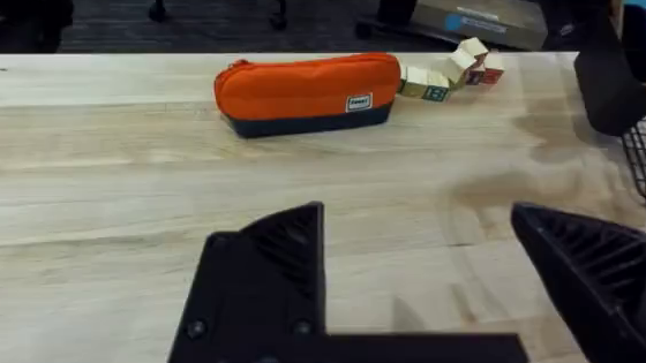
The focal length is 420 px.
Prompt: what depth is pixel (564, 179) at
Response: Estimated at 568 mm.

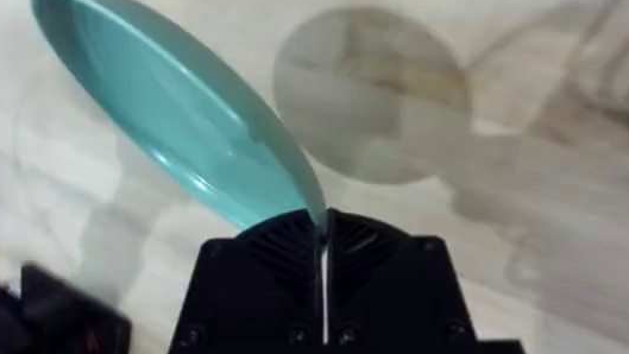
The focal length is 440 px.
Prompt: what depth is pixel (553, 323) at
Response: Estimated at 369 mm.

